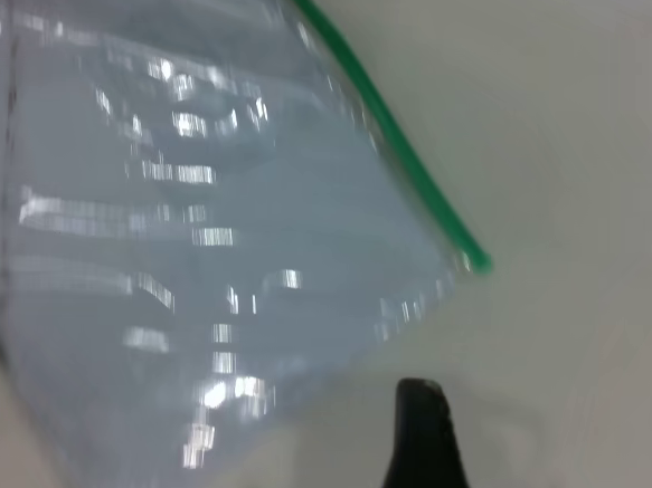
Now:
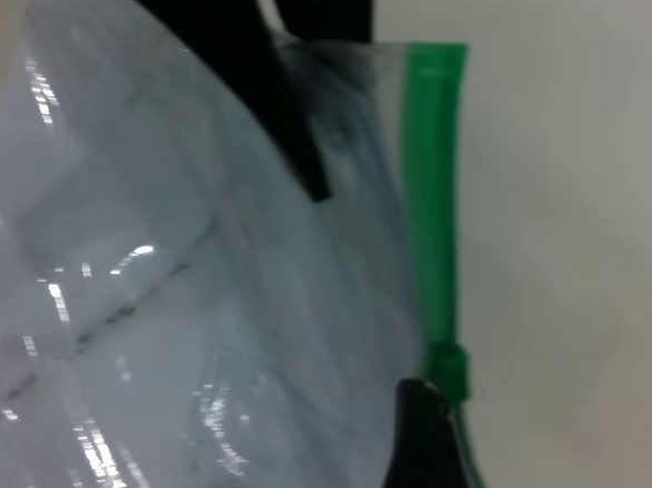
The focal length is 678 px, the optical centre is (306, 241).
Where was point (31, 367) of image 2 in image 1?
out of view
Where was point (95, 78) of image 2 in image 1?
out of view
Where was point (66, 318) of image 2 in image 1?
out of view
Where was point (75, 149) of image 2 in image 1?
out of view
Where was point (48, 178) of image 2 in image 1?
out of view
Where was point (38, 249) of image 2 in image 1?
out of view
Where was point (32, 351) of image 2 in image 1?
out of view
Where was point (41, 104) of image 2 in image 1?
out of view
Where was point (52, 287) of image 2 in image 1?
out of view
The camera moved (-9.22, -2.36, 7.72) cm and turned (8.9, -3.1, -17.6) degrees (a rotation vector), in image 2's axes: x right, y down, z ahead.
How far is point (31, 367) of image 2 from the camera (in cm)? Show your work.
Same point in image 1: out of view, so can't triangulate
Estimated depth ≈ 27.4 cm
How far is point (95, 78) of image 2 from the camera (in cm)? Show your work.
Same point in image 1: out of view, so can't triangulate
Estimated depth ≈ 32.5 cm
